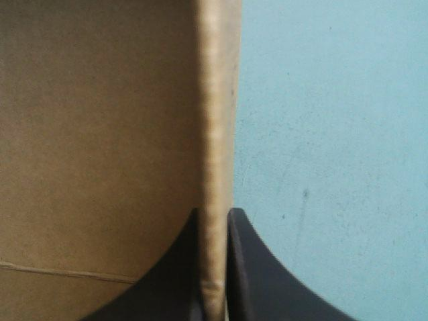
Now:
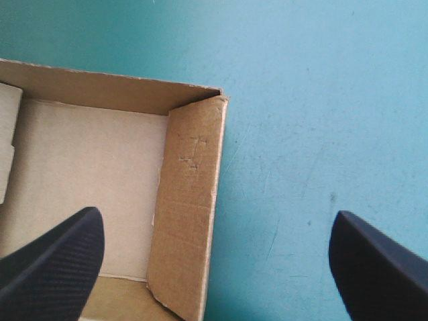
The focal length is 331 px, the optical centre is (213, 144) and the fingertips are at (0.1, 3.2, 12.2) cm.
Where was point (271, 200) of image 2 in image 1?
[249, 193]
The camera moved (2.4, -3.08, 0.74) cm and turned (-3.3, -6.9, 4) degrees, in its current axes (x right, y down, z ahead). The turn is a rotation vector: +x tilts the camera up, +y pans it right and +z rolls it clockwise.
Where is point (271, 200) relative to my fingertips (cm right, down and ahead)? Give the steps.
Match in image 1: (249, 193)
Lens distortion: small
With the camera's turn undone = (249, 193) rotated by (3.3, 6.9, -4) degrees = (292, 170)
Disparity in y = 170 - 200 = -30 px
Pixels from centre = 170 - 144 = 26 px
Depth = (focal length · move down - pixels from centre · move ahead) / disparity = (331 · (-3.08) - 26 · 0.74) / (-30) = (-1019.48 - 19.24) / (-30) = -1038.72 / (-30) = 34.6 cm
Right of the camera = (x - centre x) · depth / focal length = (271 - 213) · 34.6 / 331 = 6.1 cm
Down from the camera = (y - centre y) · depth / focal length = (200 - 144) · 34.6 / 331 = 5.9 cm
From the fingertips = (right, down, depth) - fingertips = (6.1, 5.9, 34.6) - (0.1, 3.2, 12.2) = (6.0, 2.7, 22.4) cm
If I closed now, would that point be between the fingertips? no
